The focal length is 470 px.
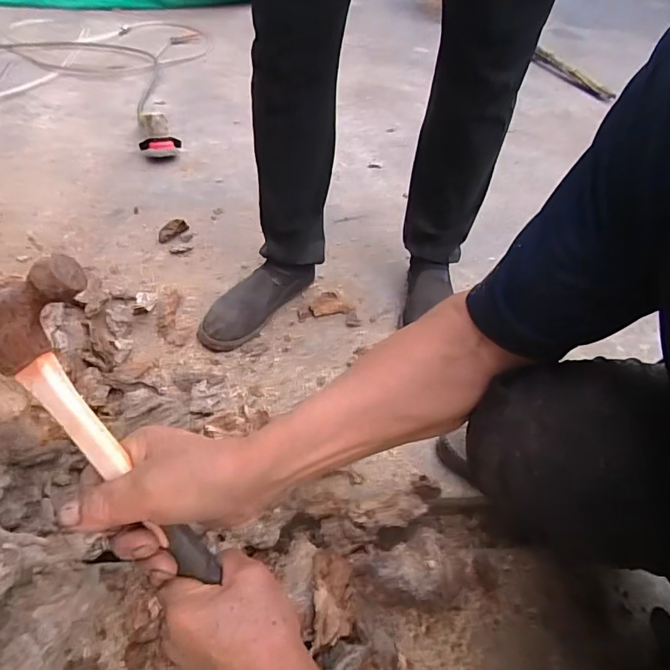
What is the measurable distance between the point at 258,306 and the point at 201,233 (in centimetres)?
31.0

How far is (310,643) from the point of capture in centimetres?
50.8

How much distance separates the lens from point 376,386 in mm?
367

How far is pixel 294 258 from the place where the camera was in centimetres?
84.4

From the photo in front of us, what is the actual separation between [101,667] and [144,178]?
3.476 feet

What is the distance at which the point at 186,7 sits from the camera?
235.7cm

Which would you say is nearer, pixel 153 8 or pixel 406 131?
pixel 406 131

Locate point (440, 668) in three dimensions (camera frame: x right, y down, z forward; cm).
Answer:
(12.0, 37.6, 53.1)

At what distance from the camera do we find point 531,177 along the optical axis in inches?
56.06

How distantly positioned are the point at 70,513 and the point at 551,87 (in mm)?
2404

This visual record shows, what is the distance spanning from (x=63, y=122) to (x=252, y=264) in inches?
34.07

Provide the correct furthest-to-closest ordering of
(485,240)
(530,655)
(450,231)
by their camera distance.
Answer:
(485,240), (450,231), (530,655)

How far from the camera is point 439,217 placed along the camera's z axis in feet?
2.872

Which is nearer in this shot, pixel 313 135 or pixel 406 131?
pixel 313 135

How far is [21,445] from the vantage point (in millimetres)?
334

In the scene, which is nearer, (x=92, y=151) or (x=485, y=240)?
(x=485, y=240)

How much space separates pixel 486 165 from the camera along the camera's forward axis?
0.806 meters

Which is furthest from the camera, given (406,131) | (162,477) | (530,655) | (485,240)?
(406,131)

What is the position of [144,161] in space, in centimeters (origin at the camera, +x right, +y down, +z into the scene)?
(-50.3, -45.9, 124.5)

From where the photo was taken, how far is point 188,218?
1.082 meters

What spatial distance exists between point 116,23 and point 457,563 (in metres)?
2.471

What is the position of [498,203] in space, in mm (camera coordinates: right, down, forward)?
(445, -356, 1279)

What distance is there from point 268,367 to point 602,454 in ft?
1.917
